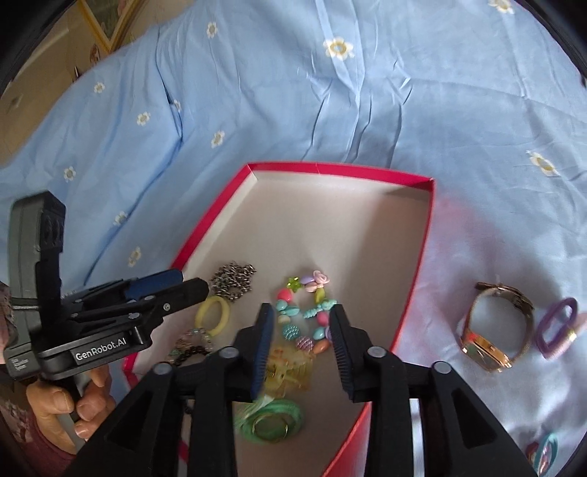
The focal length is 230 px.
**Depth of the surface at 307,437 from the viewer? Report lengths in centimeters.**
11.0

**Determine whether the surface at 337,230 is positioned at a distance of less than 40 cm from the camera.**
Yes

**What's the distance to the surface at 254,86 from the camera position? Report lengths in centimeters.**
35.1

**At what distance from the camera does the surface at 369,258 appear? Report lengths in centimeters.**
16.7

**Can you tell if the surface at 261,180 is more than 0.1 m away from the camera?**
Yes

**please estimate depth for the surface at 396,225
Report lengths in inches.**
6.8

